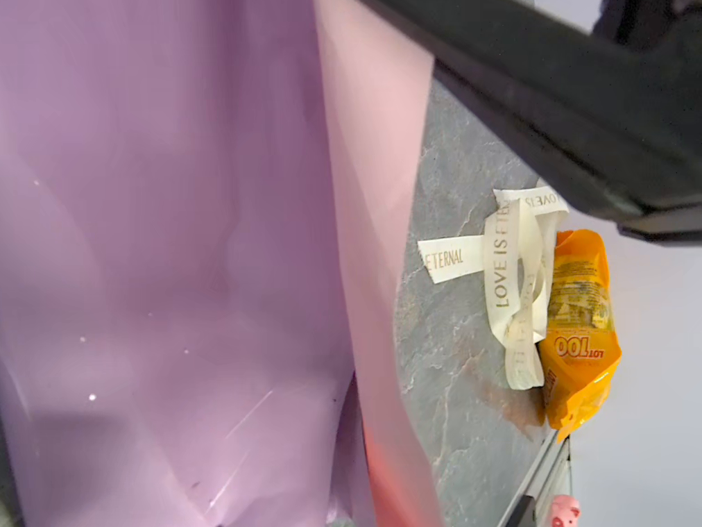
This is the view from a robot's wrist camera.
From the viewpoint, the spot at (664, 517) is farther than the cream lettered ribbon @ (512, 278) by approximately 22.3 cm.
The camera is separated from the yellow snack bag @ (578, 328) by 45.5 cm.
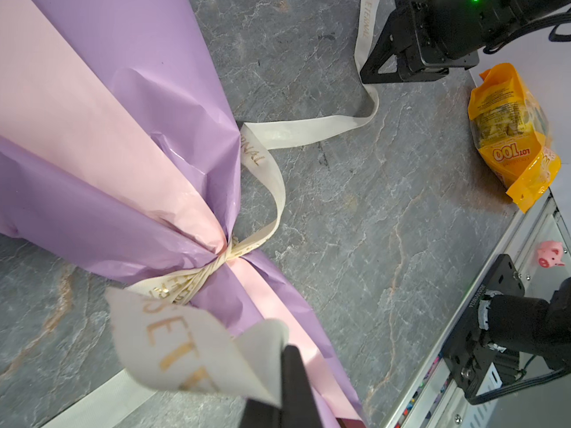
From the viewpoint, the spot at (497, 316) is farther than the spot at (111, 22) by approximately 24.1 cm.
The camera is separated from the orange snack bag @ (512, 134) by 41.4 cm.
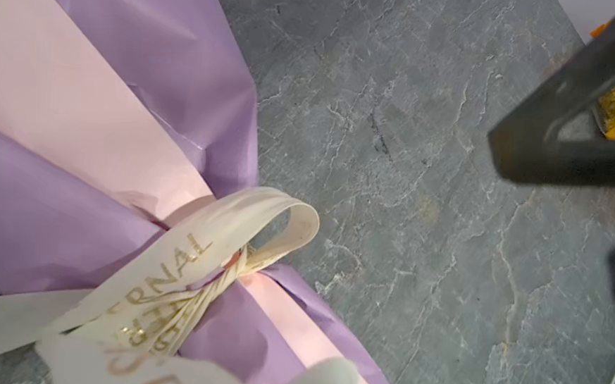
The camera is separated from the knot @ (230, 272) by 20.4 cm.
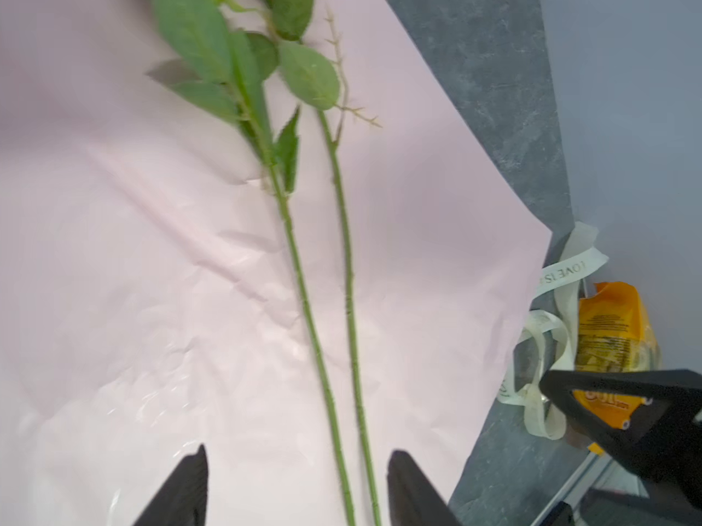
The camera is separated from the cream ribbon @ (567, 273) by 47.8 cm.
